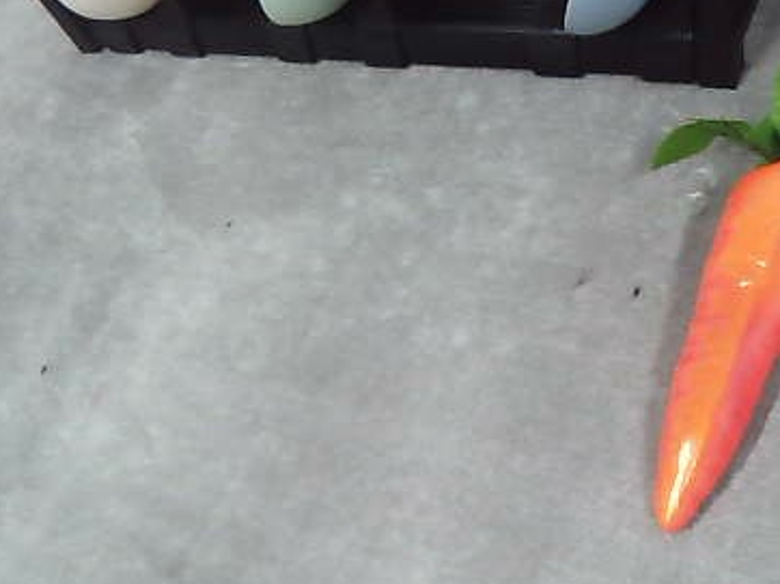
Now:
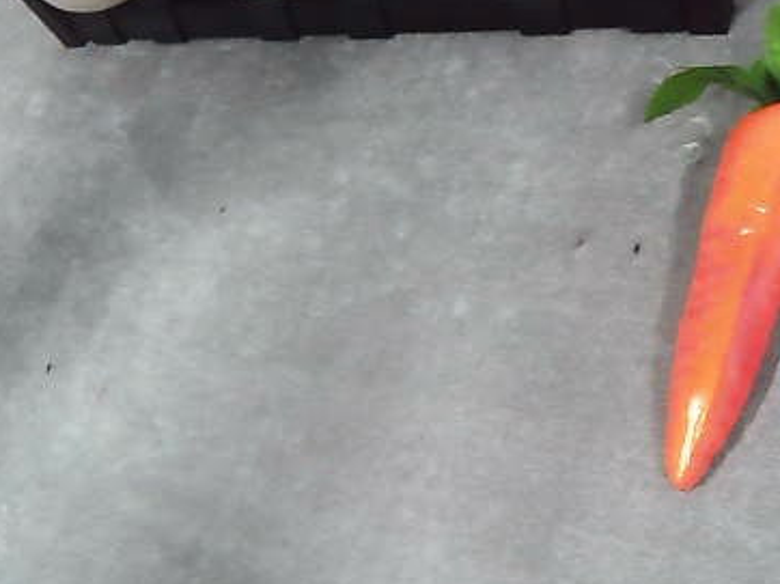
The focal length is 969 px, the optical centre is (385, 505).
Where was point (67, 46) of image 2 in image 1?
[83, 51]
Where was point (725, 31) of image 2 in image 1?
[734, 85]
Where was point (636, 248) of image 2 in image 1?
[636, 292]
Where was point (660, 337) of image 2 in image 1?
[655, 380]
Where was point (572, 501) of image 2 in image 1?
[560, 536]
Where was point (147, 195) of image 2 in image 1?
[154, 204]
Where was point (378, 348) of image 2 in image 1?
[376, 372]
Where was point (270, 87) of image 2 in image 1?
[283, 107]
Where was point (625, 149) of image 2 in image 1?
[631, 194]
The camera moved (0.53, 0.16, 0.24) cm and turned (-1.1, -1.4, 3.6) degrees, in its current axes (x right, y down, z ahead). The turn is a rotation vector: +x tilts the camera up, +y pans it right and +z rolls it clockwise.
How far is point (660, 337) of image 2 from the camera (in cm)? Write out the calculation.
Match in image 1: (655, 380)
Lens distortion: small
With the camera's turn undone = (655, 380) rotated by (1.1, 1.4, -3.6) degrees = (672, 342)
Disparity in x = 672 - 660 = 12 px
Pixels from centre = 672 - 385 = 287 px
Depth = (focal length · move right - pixels from centre · move ahead) / disparity = (969 · 0.53 - 287 · 0.24) / 12 = (513.57 - 68.88) / 12 = 444.69 / 12 = 37.1 cm
